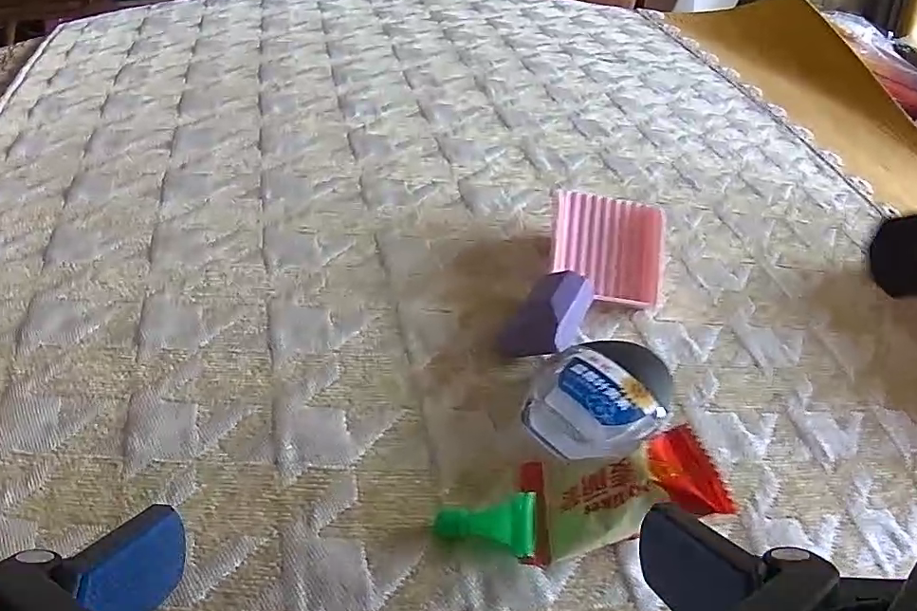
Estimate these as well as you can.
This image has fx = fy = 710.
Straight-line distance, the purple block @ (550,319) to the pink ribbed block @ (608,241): 5.2 centimetres.
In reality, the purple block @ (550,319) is 2.1 centimetres wide.
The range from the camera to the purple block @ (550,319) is 22.2 centimetres.
